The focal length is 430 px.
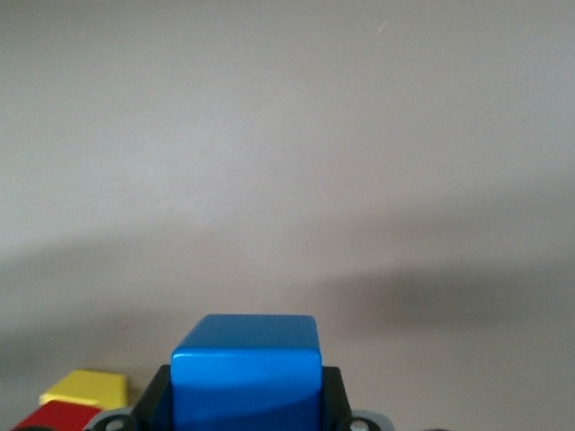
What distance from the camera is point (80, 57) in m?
0.361

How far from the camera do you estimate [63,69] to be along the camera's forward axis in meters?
0.363

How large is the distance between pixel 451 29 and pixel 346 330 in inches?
9.83

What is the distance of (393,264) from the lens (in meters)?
0.347

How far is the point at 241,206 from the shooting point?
35.7 centimetres

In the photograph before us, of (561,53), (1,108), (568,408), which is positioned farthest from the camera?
(1,108)

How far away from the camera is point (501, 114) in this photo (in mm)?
329

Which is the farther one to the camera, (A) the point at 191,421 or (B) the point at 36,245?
(B) the point at 36,245

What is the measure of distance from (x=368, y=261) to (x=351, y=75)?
0.148 metres

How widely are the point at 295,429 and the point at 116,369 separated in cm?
30.5

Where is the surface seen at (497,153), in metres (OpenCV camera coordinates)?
(0.161, -0.047, 0.331)

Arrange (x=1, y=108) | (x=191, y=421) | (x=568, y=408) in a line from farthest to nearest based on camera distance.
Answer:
(x=1, y=108)
(x=568, y=408)
(x=191, y=421)

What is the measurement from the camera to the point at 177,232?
365 millimetres

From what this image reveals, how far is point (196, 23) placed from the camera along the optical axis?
1.141 feet

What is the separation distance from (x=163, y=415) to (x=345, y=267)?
0.786 feet

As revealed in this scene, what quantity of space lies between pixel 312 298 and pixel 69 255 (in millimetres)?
220

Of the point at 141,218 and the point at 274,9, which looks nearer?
the point at 274,9

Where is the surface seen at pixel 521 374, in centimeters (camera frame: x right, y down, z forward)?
(19.2, 13.0, 34.4)

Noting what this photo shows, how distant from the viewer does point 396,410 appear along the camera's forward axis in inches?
14.08

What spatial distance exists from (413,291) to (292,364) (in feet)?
0.774

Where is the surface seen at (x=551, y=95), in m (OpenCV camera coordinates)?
(0.197, -0.090, 0.324)

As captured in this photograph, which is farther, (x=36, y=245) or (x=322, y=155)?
(x=36, y=245)

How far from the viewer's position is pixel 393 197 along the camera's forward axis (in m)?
0.343
